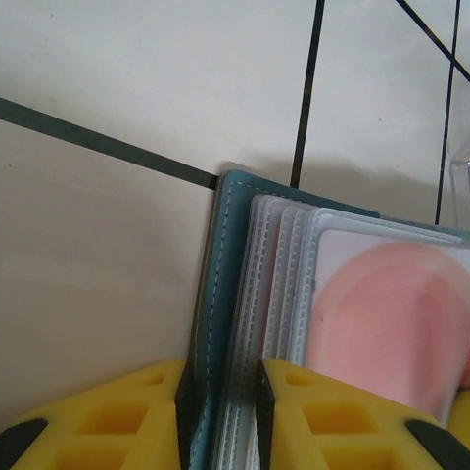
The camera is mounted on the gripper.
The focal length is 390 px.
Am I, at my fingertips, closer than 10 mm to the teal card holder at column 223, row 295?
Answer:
No
